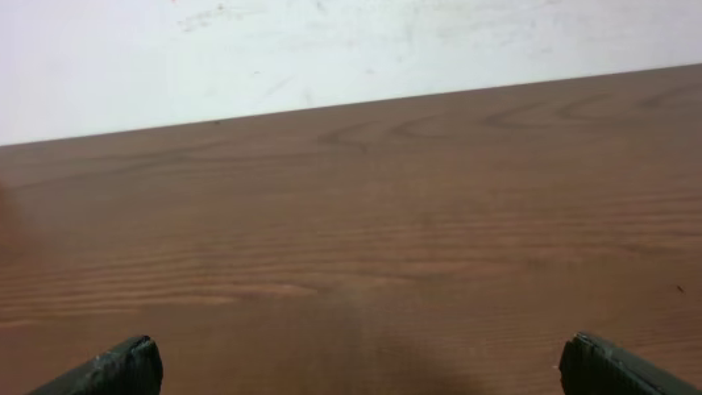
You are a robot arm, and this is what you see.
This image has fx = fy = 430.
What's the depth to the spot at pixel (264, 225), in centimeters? Around 39.7 cm
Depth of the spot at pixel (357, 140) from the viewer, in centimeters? Around 51.0 cm
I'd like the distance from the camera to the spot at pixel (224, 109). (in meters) Around 0.596 m
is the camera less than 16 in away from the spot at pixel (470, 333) Yes
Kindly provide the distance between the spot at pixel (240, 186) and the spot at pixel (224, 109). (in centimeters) Around 18.4 cm
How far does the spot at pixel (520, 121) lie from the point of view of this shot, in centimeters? Around 50.5 cm
